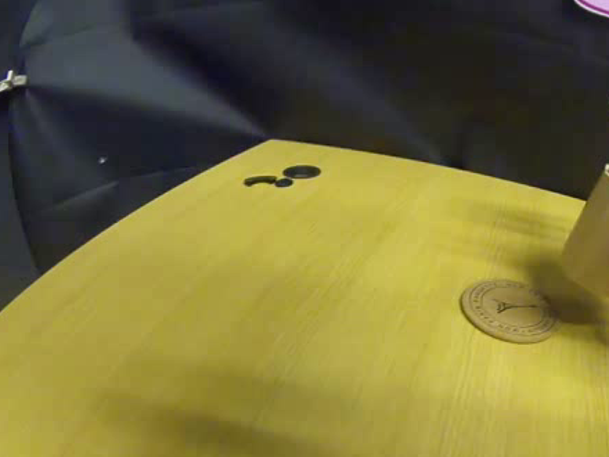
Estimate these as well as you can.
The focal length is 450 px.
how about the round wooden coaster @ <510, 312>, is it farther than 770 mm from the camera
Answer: no
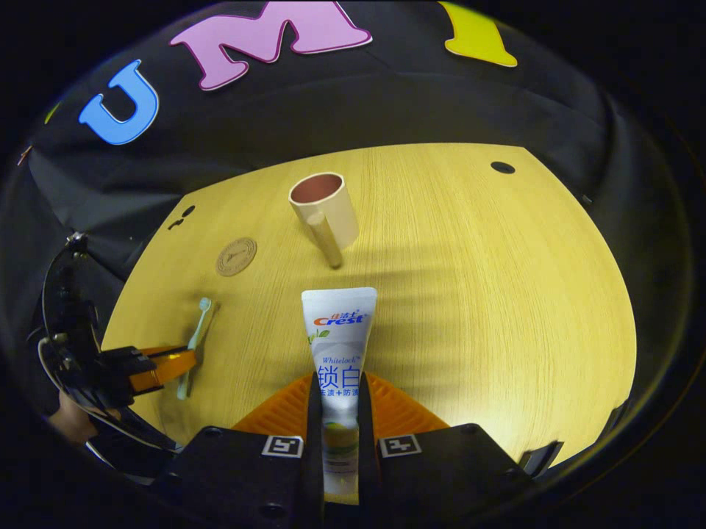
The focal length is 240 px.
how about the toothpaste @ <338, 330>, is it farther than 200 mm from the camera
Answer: no
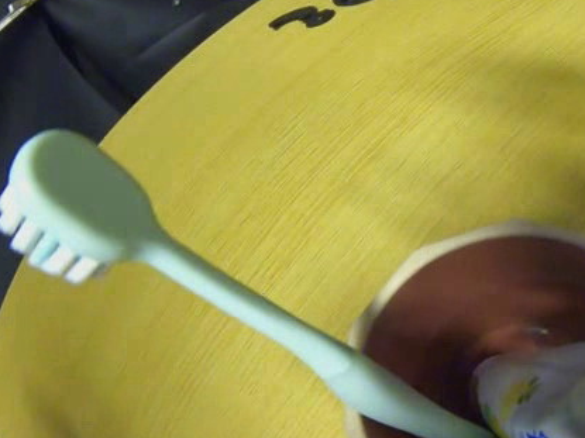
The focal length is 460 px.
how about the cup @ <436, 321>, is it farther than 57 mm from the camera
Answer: yes
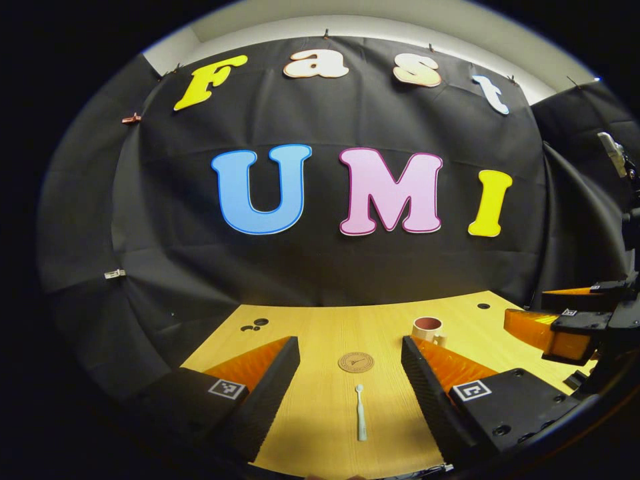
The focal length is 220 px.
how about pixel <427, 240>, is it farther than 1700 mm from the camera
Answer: no
